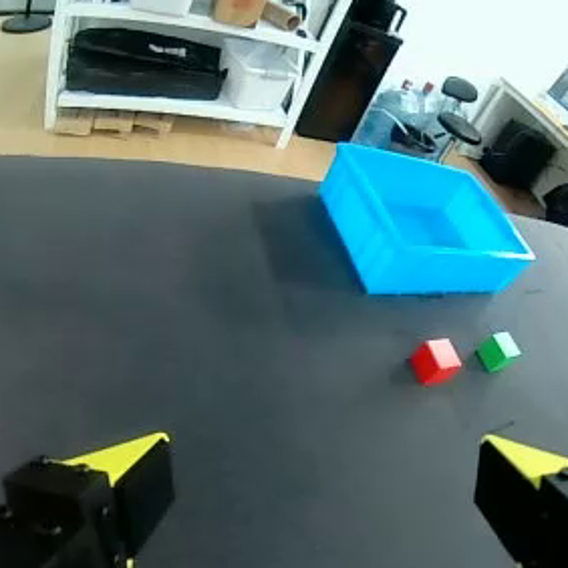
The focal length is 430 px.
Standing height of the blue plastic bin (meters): 0.07
